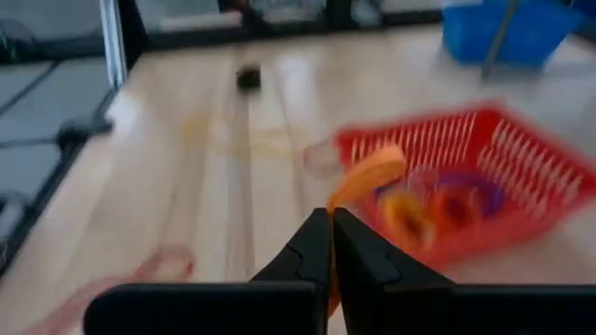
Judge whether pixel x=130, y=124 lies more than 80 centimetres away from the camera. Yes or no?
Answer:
No
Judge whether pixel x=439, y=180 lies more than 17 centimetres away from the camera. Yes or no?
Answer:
Yes
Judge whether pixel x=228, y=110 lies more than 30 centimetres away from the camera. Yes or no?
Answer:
Yes
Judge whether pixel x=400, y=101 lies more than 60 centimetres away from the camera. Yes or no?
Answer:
No
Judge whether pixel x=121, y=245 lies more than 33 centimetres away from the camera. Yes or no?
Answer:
No
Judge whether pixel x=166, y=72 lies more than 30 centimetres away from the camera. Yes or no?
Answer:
Yes
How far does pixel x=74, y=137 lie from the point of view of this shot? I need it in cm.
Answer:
About 34.5 centimetres
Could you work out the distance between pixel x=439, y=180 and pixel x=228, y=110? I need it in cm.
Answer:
About 25.6 centimetres
